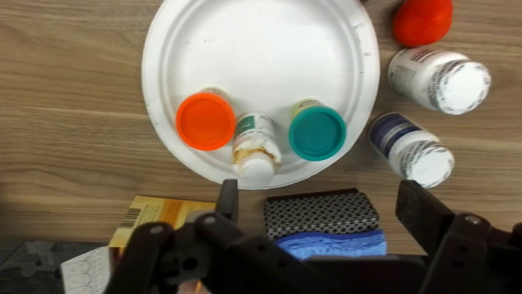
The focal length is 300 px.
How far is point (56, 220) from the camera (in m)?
0.354
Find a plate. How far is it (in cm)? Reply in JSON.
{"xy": [265, 49], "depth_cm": 28.3}
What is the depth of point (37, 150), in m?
0.315
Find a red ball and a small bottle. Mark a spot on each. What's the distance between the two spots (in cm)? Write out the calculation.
Red ball: pixel (424, 21), depth ~ 24.0 cm
Small bottle: pixel (256, 141), depth ~ 24.1 cm
Offset in the image plane ~ 16.5 cm
Depth offset = 24.1 - 24.0 = 0.1 cm
Distance = sqrt(offset in the image plane**2 + depth offset**2) = sqrt(16.5**2 + 0.1**2) = 16.5 cm
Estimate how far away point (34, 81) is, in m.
0.286
